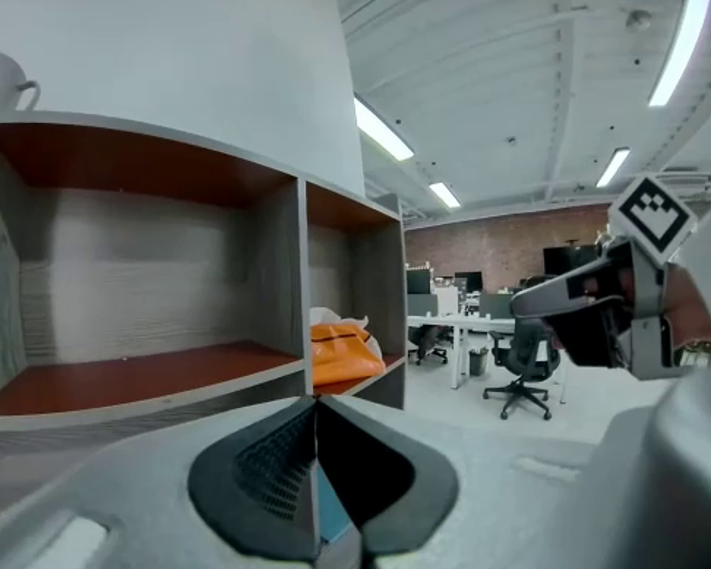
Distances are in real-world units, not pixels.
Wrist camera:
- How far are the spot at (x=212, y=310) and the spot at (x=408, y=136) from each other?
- about 9.7 feet
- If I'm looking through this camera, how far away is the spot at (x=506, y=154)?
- about 8.8 feet
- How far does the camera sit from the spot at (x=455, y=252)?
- about 15.3 feet
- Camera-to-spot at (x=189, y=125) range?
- about 0.7 feet
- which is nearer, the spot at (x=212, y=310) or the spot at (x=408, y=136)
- the spot at (x=212, y=310)
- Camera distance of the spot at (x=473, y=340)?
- about 12.7 feet
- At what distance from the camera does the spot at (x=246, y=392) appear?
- about 0.9 feet
